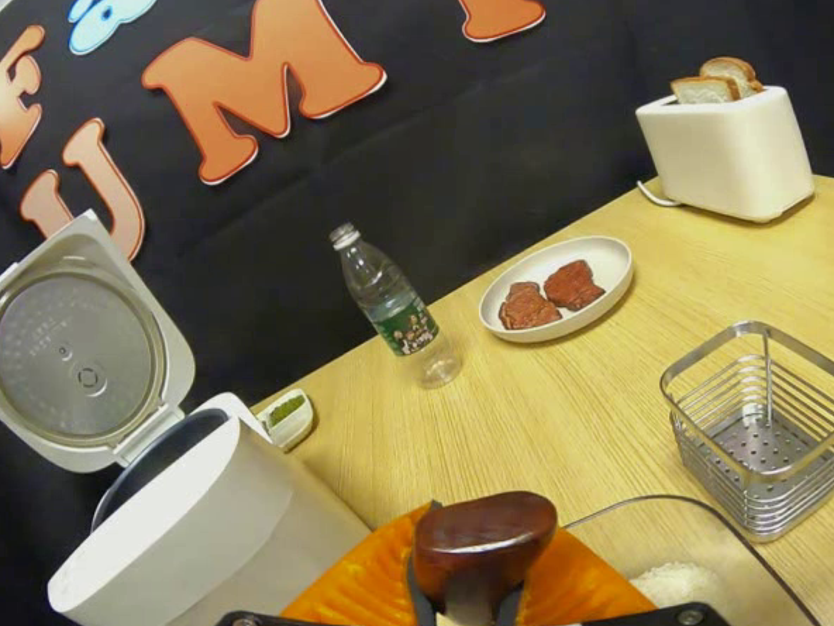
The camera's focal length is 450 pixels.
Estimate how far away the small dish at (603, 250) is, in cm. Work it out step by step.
Physical size ≈ 20.2 cm
Edge pixels: (482, 322), (631, 258)
Size in the image = √((631 − 482)² + (322 − 258)²) = 162 px
Distance from the camera = focal length × physical size ÷ size in the image = 450 × 20.2 ÷ 162 = 56.1 cm
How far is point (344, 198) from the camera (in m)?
0.70
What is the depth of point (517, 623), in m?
0.07
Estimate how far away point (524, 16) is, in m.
0.61
